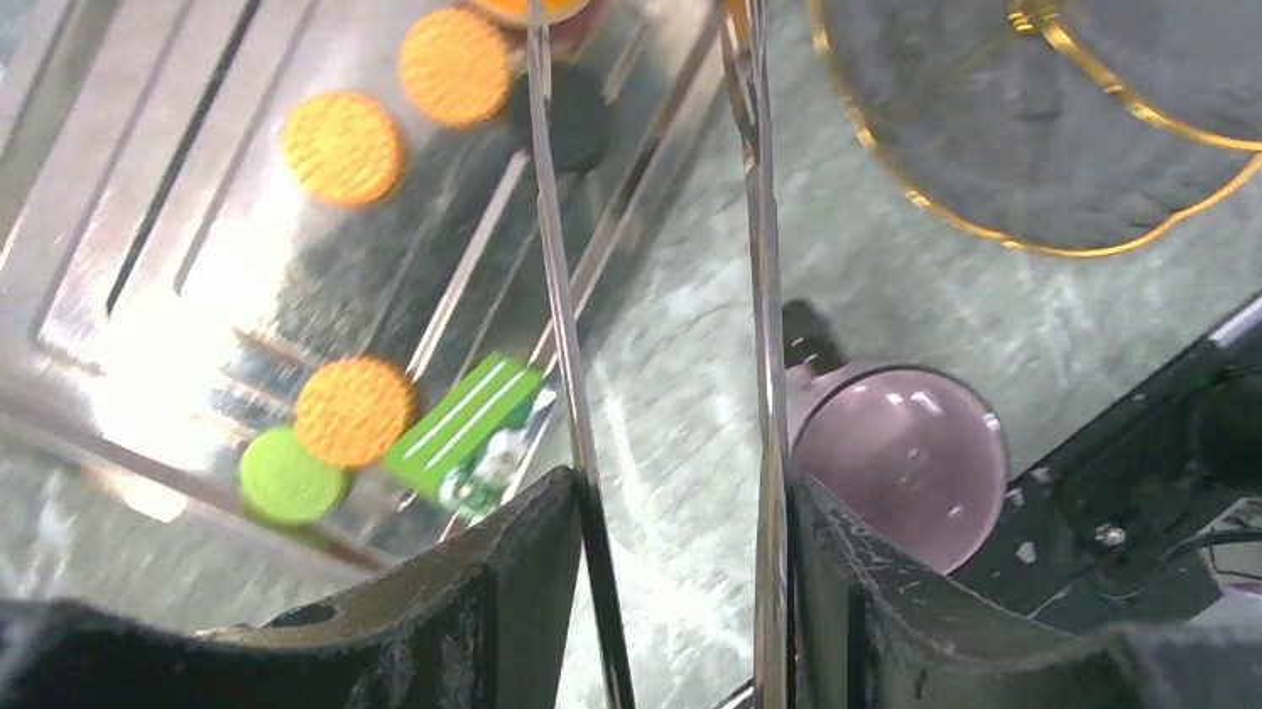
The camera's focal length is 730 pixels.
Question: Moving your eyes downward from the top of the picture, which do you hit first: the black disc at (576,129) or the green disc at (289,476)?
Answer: the black disc

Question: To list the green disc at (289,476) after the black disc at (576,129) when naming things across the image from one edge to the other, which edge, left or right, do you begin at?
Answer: right

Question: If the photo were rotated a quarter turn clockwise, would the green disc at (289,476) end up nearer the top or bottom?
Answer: top

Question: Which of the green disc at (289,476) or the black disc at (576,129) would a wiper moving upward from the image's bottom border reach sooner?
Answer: the green disc

